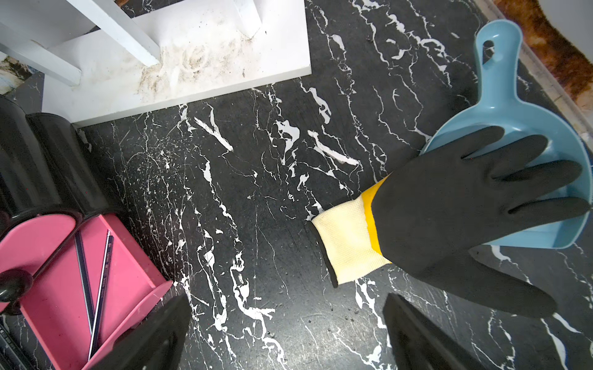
what is distance of point (383,324) to the camera
[1] 23 cm
[2] 13 cm
[3] 7 cm
[1] 23 cm

What distance separates point (281,271) from the camera?
[1] 26 cm
[2] 14 cm
[1] 26 cm

Point (478,121) and point (508,50): distance?
[1] 55 cm
[2] 13 cm
[3] 6 cm
[4] 27 cm
[3] 6 cm

